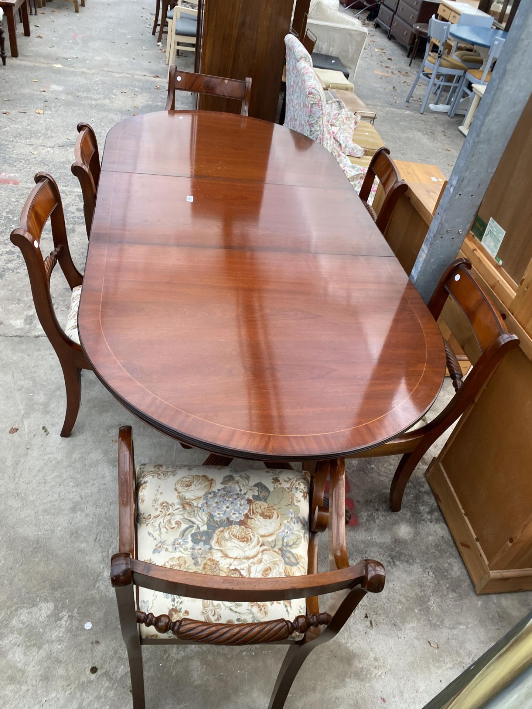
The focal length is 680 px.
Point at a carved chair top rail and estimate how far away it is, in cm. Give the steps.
Position in the image: (243, 585)
Opposite edges: (111, 579), (381, 584)
Size in pixels = √((381 - 111)² + (584 - 579)²) = 270 px
Real size ≈ 55.0 cm
Depth = focal length × real size / size in pixels = 680 × 55.0 / 270 = 138.5 cm
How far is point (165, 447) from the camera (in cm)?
270.7
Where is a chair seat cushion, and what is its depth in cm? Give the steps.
Position in the image: (221, 535)
Opposite edges: (137, 534), (308, 537)
Size in pixels = √((308 - 137)² + (537 - 534)²) = 171 px
Real size ≈ 47.0 cm
Depth = focal length × real size / size in pixels = 680 × 47.0 / 171 = 186.9 cm
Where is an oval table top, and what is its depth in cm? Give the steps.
Position in the image: (248, 293)
Opposite edges: (106, 148), (393, 434)
Size in pixels = √((393 - 106)² + (434 - 148)²) = 405 px
Real size ≈ 127.3 cm
Depth = focal length × real size / size in pixels = 680 × 127.3 / 405 = 213.7 cm
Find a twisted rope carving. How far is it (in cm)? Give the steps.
Position in the image: (232, 629)
Opposite edges: (137, 622), (330, 622)
Size in pixels = 330 - 137 = 193 px
Real size ≈ 44.6 cm
Depth = focal length × real size / size in pixels = 680 × 44.6 / 193 = 157.1 cm
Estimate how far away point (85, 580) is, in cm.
223.6
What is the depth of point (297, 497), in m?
2.00
